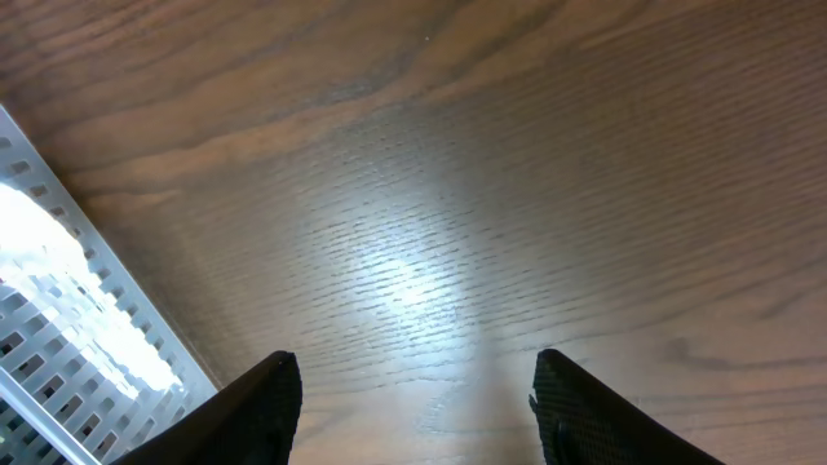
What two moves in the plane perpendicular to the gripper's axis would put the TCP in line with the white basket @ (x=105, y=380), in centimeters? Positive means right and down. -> [-16.3, 9.3]
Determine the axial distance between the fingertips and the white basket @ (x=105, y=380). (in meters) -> 0.095
